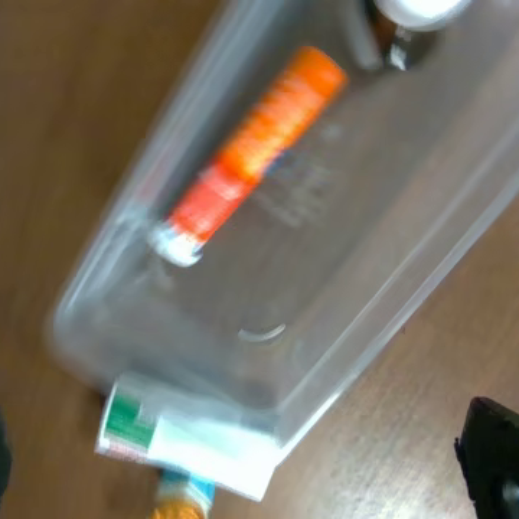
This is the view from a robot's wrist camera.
Q1. Compute the distance along the gripper's forward axis from the finger tips to the container at pixel (255,329). Use a full sentence.
A1. For the fingertips to be even with the container at pixel (255,329), the arm must advance 19.8 cm.

Q2. how much left or right till im lined up with the container at pixel (255,329)
Use a full sentence.
A2. The sideways correction needed to align the end effector with the container at pixel (255,329) is 1.1 cm to the right.

